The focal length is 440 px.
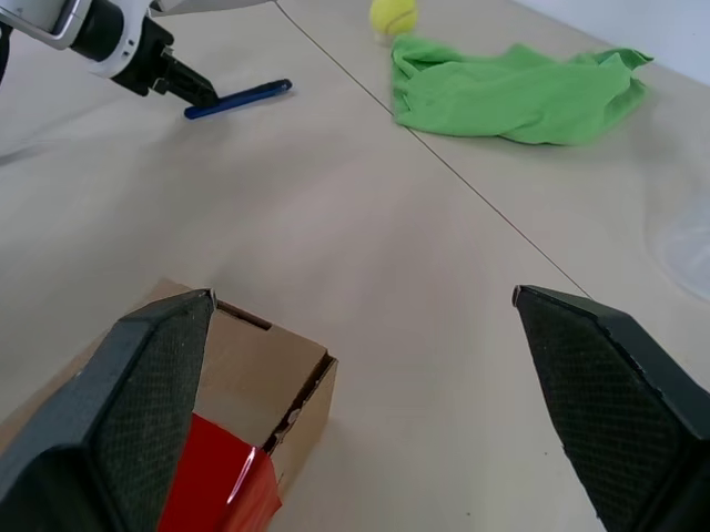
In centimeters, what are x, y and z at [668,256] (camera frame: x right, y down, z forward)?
(23.4, -0.6, 31.5)

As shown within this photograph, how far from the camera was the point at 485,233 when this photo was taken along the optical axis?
327mm

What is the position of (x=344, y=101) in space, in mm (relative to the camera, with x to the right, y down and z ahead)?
(-3, -175, 467)

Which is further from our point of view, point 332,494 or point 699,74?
point 699,74

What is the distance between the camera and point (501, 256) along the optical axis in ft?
1.018

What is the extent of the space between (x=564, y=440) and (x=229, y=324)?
0.138 meters

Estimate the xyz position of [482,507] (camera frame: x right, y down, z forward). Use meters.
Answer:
(0.060, 0.108, 0.192)

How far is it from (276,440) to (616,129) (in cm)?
46.6

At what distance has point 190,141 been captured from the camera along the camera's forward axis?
404 millimetres

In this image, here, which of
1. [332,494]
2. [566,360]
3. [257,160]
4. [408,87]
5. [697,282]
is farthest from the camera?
[408,87]

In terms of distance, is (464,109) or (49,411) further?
(464,109)

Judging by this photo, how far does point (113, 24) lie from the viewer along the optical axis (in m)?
0.320

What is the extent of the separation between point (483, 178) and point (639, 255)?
5.22 inches

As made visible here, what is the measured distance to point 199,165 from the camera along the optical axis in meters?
0.377

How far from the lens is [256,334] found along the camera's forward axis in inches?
7.13

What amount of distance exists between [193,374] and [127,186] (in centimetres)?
31.0

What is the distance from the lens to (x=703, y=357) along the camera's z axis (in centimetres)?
25.4

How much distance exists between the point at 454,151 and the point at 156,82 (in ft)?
0.883

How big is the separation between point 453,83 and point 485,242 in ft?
0.762

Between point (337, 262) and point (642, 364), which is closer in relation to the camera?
point (642, 364)

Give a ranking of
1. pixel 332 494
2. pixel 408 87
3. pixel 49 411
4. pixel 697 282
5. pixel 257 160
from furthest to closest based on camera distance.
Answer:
pixel 408 87 > pixel 257 160 > pixel 697 282 > pixel 332 494 > pixel 49 411

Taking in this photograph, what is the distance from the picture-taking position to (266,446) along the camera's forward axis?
0.144 meters

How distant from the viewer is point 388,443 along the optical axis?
0.213 meters
